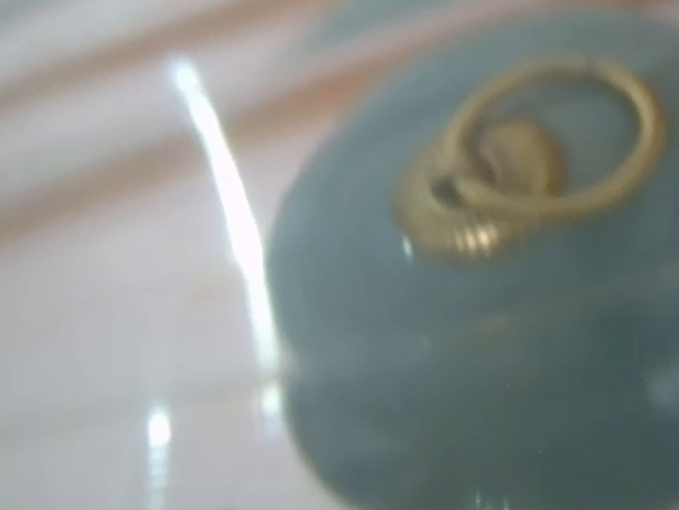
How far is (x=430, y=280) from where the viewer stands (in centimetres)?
18.9

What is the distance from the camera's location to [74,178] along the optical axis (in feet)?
0.927

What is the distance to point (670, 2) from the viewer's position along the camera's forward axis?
155 millimetres

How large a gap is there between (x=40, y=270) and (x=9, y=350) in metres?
0.028

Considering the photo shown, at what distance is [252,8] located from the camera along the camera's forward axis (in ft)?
0.818

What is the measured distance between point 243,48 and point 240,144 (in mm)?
37

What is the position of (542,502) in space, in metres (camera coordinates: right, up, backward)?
(0.053, -0.060, -0.161)

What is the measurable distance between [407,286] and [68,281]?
137 mm

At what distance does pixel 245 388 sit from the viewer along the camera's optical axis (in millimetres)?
219

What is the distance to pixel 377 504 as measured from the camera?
7.40 inches

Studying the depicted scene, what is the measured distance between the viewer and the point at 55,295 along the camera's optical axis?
273 millimetres

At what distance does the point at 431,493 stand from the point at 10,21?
0.274 metres

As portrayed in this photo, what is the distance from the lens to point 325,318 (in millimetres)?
207

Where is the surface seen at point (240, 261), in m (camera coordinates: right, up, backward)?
(-0.029, -0.001, -0.229)

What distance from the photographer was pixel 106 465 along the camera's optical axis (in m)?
0.245

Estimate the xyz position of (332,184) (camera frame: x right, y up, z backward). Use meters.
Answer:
(0.000, 0.022, -0.213)

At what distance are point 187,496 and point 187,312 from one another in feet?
0.173

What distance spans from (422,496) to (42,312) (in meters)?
0.163
